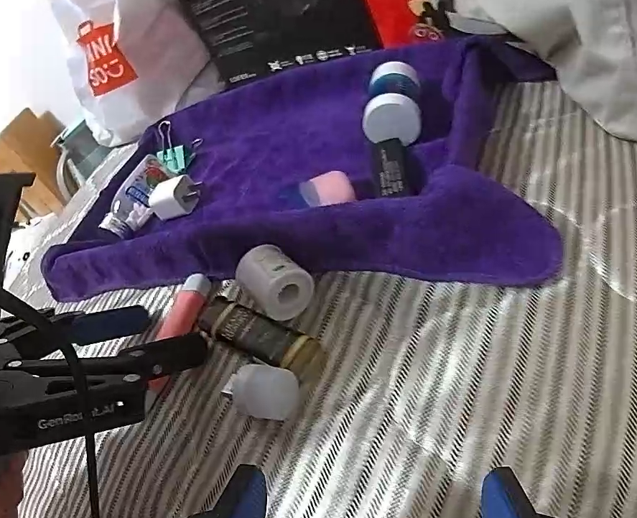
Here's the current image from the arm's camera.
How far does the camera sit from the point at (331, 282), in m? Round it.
That's 0.23m.
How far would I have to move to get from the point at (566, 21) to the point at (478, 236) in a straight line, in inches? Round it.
Around 6in.
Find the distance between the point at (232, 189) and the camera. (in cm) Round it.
33cm or so.
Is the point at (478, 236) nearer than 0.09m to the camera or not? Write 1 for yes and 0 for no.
0
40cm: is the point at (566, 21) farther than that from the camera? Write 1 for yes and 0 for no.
0
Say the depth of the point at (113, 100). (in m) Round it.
Approximately 0.51m.
